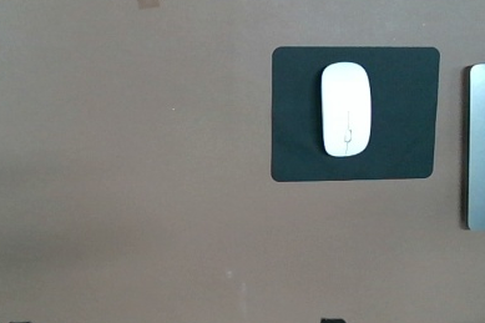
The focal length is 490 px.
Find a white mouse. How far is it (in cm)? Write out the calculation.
Pixel: (345, 81)
Edge pixels: (346, 62), (346, 156)
Span in pixels = 156 - 62 = 94 px
Real span ~ 11.2 cm
Depth = focal length * real span / span in pixels = 490 * 11.2 / 94 = 58.4 cm
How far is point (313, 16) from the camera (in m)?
0.57
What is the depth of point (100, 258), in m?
0.59
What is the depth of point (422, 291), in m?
0.63
